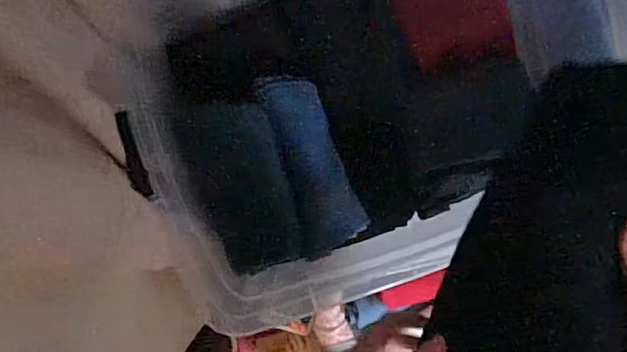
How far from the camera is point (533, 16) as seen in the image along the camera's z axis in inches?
33.51

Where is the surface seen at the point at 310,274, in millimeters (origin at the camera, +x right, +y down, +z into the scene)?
(-6, 159, 861)

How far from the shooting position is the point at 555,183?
480 mm

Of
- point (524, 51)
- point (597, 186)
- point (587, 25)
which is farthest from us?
point (524, 51)

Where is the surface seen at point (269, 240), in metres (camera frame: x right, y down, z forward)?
(-0.070, 0.104, 0.850)

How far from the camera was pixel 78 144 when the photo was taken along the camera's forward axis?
53.5 centimetres

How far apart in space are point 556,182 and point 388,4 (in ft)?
1.79

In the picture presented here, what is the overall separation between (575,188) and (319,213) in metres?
0.47

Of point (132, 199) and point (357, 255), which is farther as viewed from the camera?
point (357, 255)

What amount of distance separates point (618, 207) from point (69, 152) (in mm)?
499

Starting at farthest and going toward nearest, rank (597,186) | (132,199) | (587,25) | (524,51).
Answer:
1. (524,51)
2. (587,25)
3. (132,199)
4. (597,186)

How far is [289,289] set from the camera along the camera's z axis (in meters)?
0.84

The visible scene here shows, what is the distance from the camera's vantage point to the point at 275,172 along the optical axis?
853 millimetres

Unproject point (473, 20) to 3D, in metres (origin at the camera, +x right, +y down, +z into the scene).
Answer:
(0.275, -0.268, 0.908)

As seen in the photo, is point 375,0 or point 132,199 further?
point 375,0

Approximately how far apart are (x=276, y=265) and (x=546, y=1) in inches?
23.49

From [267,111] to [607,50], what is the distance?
509mm

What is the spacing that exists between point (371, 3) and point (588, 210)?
0.59 meters

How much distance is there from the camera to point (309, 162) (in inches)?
34.22

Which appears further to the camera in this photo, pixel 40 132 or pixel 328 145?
pixel 328 145

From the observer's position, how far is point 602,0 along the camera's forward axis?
74.8 cm

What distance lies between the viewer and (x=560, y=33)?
0.82 meters

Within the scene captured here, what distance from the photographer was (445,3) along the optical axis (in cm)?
91.2
